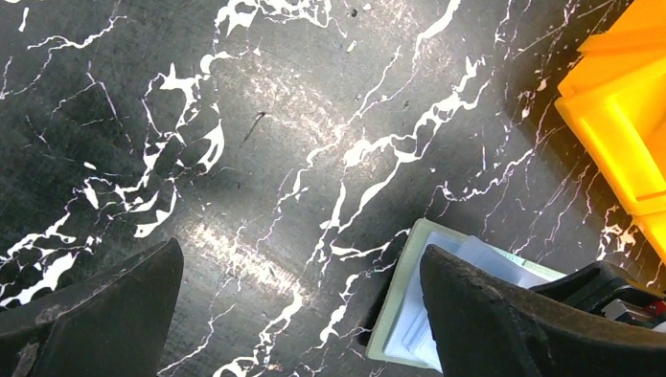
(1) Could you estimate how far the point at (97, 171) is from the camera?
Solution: 21 centimeters.
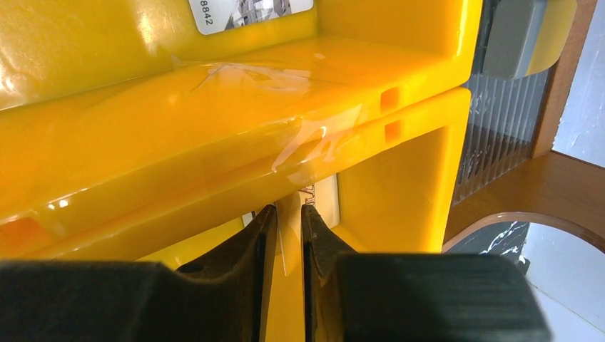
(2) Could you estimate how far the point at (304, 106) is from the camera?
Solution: 7 centimeters.
